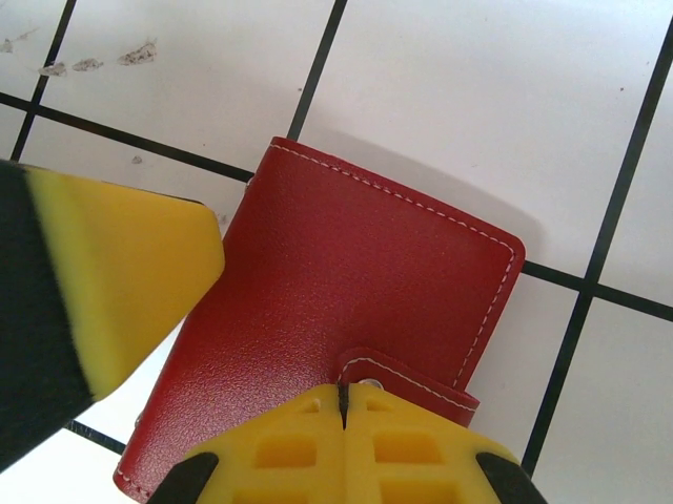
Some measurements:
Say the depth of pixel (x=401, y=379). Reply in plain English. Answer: About 4.1 inches.
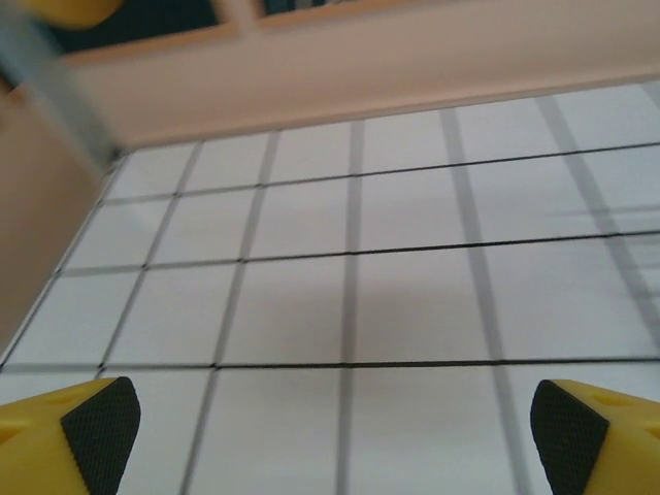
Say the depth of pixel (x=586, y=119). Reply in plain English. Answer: About 15.6 inches.
